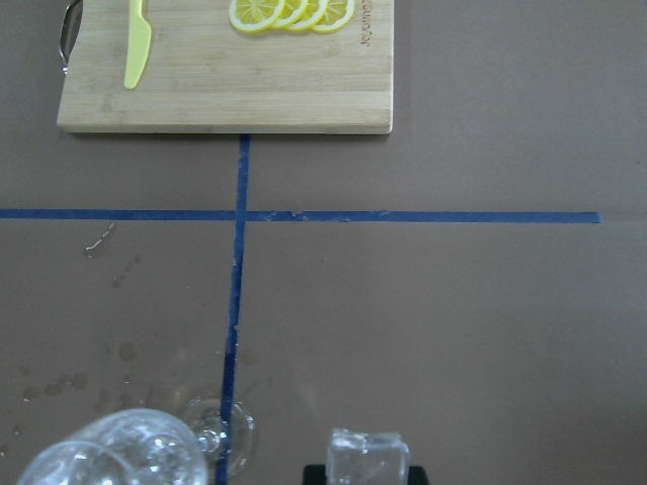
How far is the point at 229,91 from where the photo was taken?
0.452 m

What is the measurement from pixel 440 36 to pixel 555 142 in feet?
0.505

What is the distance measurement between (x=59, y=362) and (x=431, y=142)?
39.7 centimetres

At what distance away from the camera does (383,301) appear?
41.1 centimetres

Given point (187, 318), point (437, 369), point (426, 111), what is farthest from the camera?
point (426, 111)

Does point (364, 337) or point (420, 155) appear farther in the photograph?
point (420, 155)

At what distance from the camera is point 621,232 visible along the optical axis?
407mm

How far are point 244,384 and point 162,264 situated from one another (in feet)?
0.443

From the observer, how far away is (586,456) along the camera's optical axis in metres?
0.369

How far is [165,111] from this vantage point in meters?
0.454

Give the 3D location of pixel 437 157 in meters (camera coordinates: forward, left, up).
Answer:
(0.438, -0.105, 0.079)

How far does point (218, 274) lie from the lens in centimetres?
43.0

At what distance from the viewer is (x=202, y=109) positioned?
451mm

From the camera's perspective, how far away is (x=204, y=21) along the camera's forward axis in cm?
47.3

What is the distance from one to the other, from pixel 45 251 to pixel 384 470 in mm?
420

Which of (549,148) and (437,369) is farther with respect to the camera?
(549,148)

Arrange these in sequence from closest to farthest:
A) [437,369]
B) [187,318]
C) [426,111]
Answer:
[437,369] → [187,318] → [426,111]

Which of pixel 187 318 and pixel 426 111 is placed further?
pixel 426 111

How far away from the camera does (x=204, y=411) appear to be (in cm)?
40.1

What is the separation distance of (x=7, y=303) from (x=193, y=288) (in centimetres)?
18.1

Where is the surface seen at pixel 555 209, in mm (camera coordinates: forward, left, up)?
(417, -206, 28)

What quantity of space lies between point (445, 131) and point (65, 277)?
0.385m

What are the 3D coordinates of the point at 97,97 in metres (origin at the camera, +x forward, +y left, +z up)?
(0.464, 0.226, 0.143)
